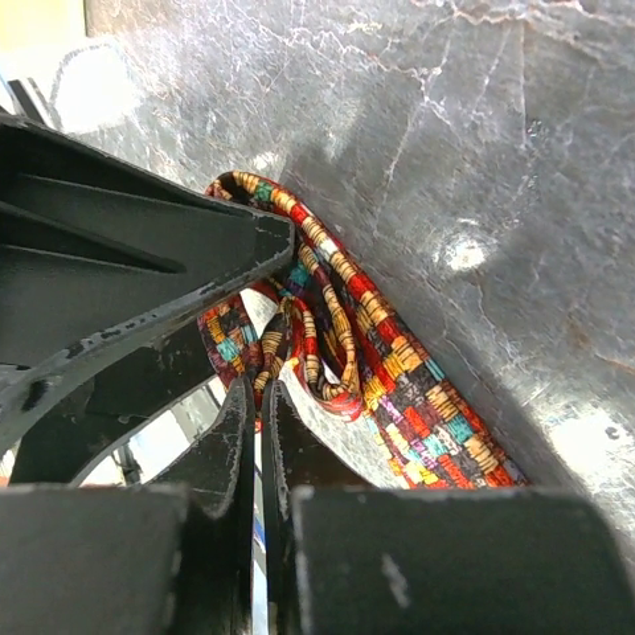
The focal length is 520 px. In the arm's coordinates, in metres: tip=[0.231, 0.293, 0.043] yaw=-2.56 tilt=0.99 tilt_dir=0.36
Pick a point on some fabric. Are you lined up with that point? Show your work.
Fabric: pixel (334, 324)
Where the gripper would land if lowered vertically: (306, 368)
Gap right in the picture ≈ 0.001 m
Gap up in the picture ≈ 0.015 m
Picture right, in the arm's axes = (cos(yaw), sin(yaw)) = (cos(-2.56), sin(-2.56)) = (-0.836, -0.549)
Picture up, in the arm's axes = (-sin(yaw), cos(yaw)) = (0.549, -0.836)
Move = gap right * picture right + gap up * picture up = 0.001 * (-0.836, -0.549) + 0.015 * (0.549, -0.836) = (0.007, -0.013) m
New position = tip + move = (0.231, 0.293) + (0.007, -0.013) = (0.238, 0.280) m
Length of the move = sqrt(0.007^2 + (-0.013)^2) = 0.015 m
Lined up (within 0.02 m)? 0.015 < 0.02, so yes
